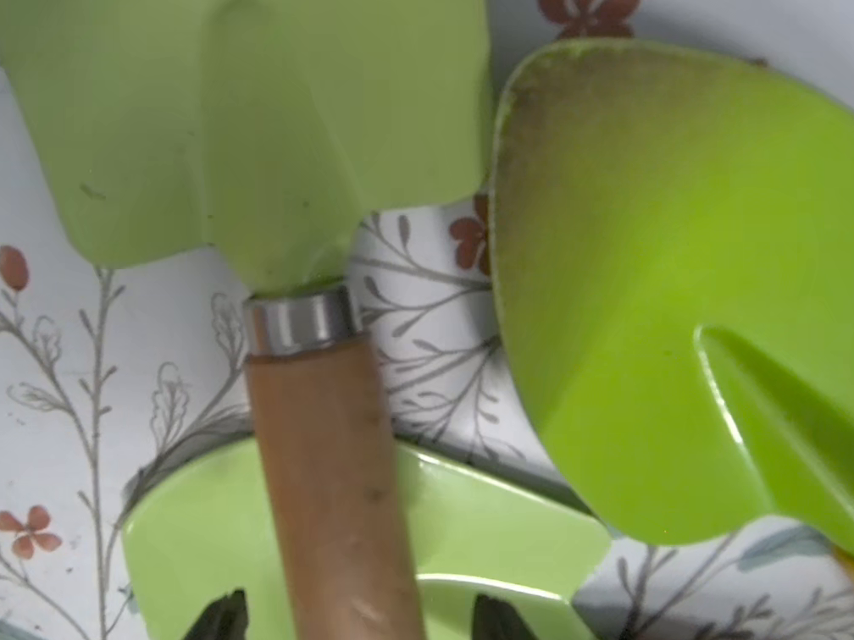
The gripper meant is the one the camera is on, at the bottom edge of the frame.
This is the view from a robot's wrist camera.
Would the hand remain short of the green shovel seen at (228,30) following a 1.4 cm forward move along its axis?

Yes

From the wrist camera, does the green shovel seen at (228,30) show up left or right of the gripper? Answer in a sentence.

Relative to the end effector, the green shovel seen at (228,30) falls on the left.

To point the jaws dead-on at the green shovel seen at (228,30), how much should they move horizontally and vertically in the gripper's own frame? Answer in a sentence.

In the gripper's frame, pointing the fingers straight at the green shovel seen at (228,30) calls for a shift of 2.1 cm left and 8.4 cm up.

